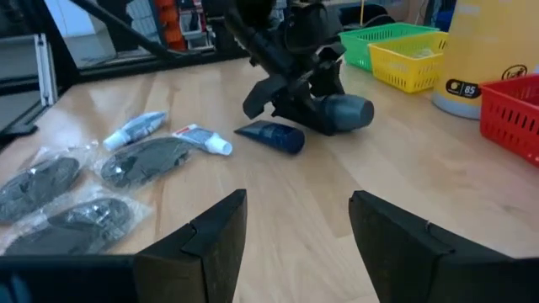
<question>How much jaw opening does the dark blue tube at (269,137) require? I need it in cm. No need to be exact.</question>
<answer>Maybe 3 cm.</answer>
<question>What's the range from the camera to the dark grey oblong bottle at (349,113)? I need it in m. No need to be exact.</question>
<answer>About 0.32 m from the camera.</answer>
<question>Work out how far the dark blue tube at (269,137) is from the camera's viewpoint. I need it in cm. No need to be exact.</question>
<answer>It's about 32 cm away.</answer>
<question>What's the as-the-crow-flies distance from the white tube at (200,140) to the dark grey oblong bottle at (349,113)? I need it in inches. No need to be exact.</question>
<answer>They're about 7 in apart.</answer>
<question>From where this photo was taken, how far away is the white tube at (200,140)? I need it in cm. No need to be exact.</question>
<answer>It's roughly 33 cm from the lens.</answer>
